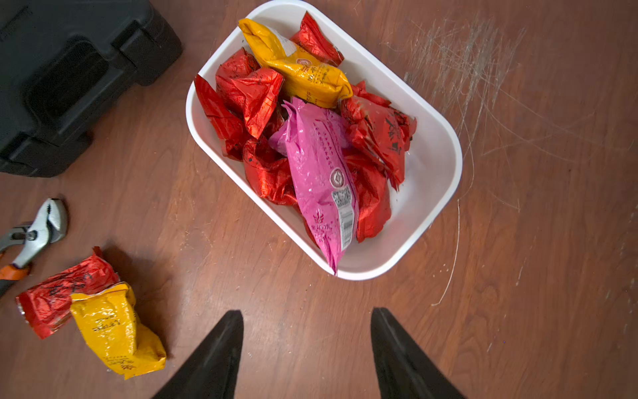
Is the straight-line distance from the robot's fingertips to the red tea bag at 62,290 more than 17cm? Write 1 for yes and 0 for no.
1

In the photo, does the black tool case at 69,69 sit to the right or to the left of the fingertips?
left

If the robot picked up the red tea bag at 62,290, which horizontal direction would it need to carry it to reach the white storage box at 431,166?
right

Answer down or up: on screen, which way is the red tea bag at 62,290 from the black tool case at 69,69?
down

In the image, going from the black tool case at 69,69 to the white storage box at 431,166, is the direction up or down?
down

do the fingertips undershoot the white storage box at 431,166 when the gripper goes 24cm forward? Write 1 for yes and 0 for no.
0

